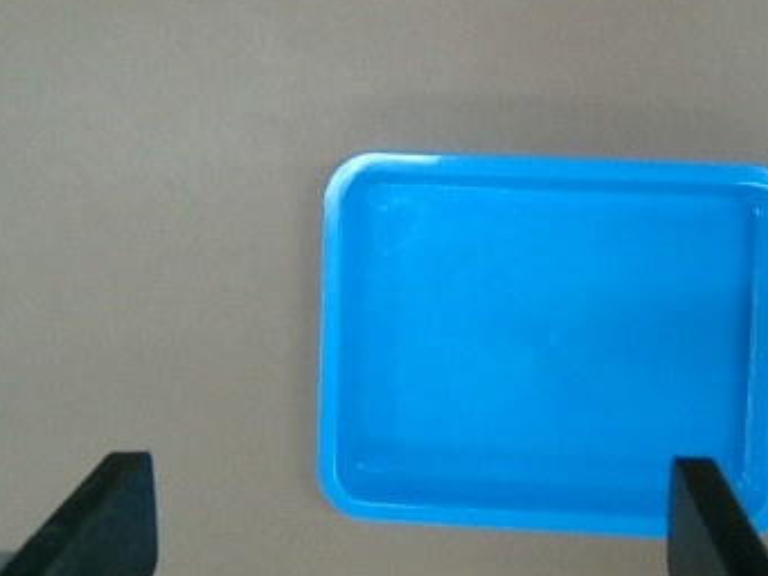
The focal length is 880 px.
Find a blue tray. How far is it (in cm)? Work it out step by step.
Pixel: (561, 336)
Endpoints: (553, 531), (566, 160)
Size in the image = sqrt((566 - 553)^2 + (531 - 160)^2) = 371 px
Real size ≈ 26.4 cm
Distance from the camera = focal length * real size / size in the image = 880 * 26.4 / 371 = 62.6 cm
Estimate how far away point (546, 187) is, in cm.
63.5
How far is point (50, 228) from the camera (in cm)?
65.5
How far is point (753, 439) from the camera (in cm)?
62.7
